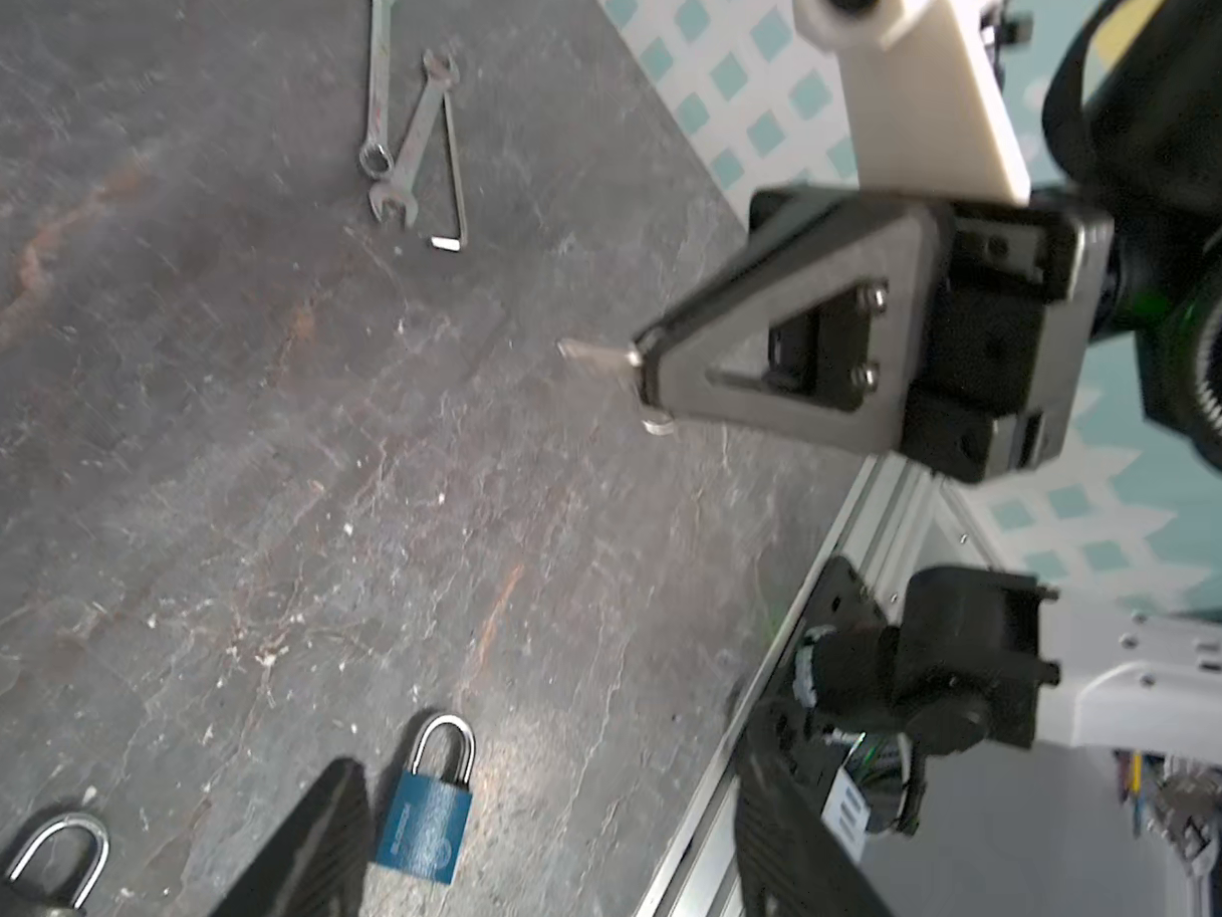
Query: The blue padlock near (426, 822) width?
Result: 3.5 centimeters
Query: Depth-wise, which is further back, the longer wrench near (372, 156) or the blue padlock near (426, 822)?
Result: the longer wrench
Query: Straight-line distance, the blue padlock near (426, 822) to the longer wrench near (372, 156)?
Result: 33.8 centimeters
